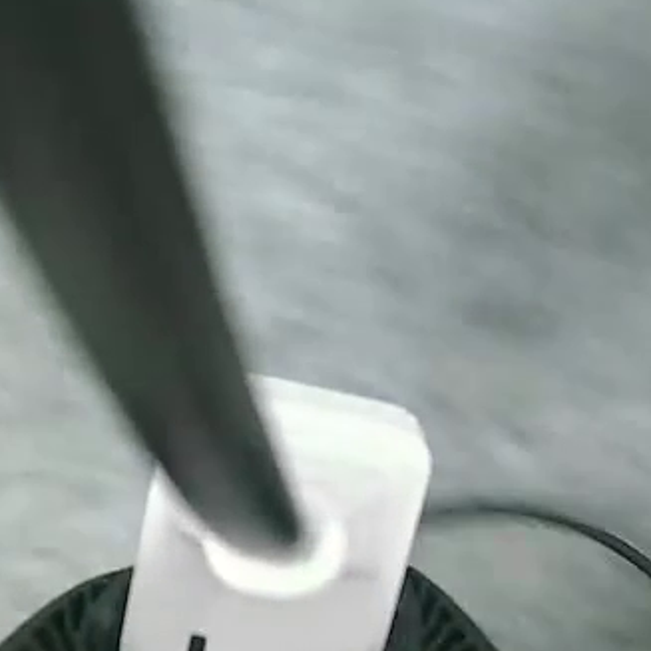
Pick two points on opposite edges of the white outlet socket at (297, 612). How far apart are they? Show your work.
Actual size ~ 3.3 cm
Edge pixels: (133, 572), (386, 635)
Apparent size = sqrt((386 - 133)**2 + (635 - 572)**2) = 261 px
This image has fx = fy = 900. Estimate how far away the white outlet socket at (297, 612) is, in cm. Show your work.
Distance from the camera = focal length * actual size / apparent size = 900 * 3.3 / 261 = 11.4 cm
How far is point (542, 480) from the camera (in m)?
0.221
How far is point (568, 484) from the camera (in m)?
0.221
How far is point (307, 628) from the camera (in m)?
0.114
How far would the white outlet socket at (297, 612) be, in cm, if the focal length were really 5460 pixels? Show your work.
Distance from the camera = focal length * actual size / apparent size = 5460 * 3.3 / 261 = 69.0 cm
